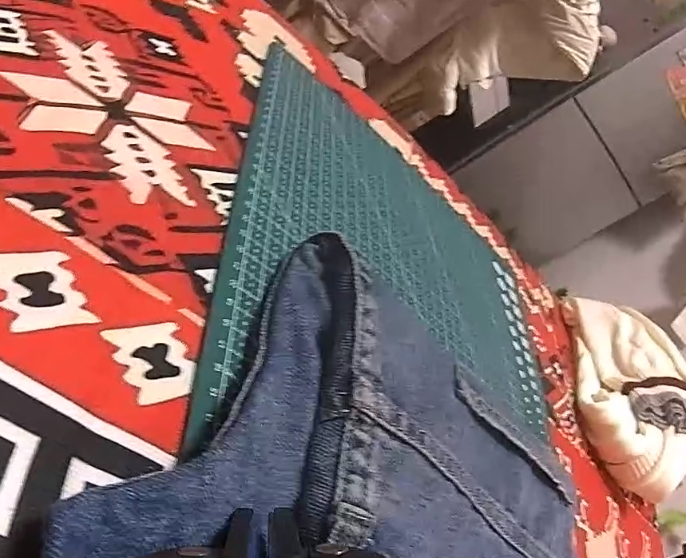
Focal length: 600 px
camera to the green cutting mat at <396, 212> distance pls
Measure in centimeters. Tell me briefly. Looks like 38.0 centimetres.
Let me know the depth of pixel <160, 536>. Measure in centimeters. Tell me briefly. About 11.9 centimetres from the camera.
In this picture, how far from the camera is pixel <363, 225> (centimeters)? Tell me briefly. 33.0 centimetres.
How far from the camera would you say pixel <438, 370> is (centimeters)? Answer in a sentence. I'd say 24.5 centimetres.
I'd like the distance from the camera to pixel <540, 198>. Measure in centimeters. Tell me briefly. Roughly 180.4 centimetres from the viewpoint.
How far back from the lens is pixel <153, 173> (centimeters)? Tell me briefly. Maybe 21.8 centimetres.
